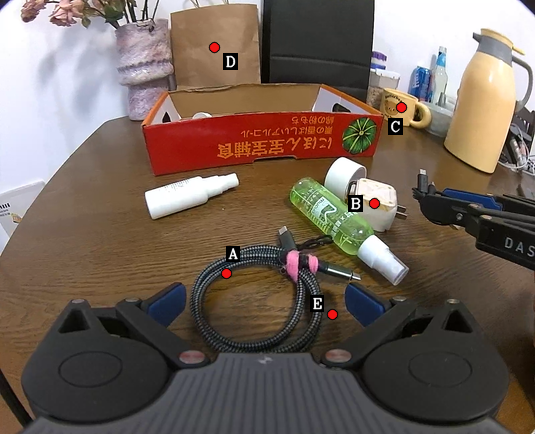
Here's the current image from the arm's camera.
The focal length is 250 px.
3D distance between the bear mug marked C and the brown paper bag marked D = 0.465 m
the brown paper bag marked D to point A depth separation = 0.271 m
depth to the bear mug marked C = 0.494 m
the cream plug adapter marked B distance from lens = 0.212 m
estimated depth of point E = 0.164 m
